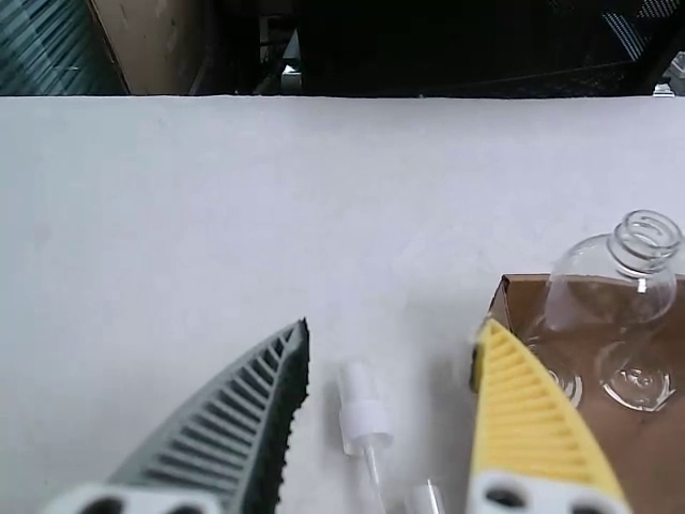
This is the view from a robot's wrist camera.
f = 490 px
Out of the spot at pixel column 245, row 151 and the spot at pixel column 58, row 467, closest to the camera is the spot at pixel column 58, row 467.
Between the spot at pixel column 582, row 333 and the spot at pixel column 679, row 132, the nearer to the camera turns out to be the spot at pixel column 582, row 333.
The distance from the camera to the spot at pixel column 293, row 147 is 33.5 cm.
